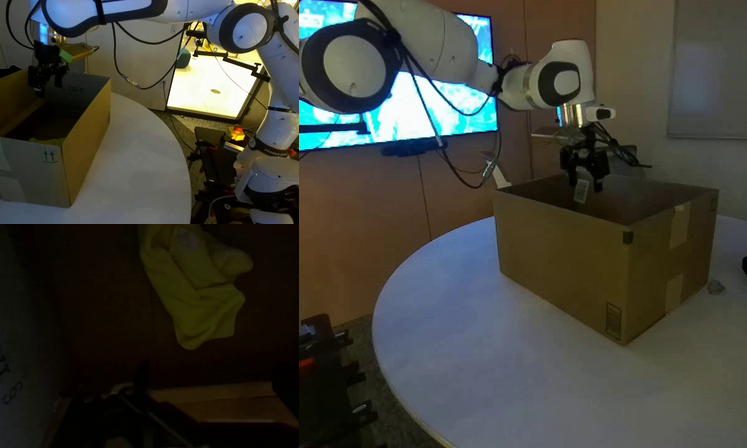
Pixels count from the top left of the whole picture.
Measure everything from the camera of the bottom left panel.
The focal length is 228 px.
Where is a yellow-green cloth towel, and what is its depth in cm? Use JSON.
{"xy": [203, 309], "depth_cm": 37.5}
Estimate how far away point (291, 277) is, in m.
0.384
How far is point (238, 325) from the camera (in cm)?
42.5
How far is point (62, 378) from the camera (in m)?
0.391
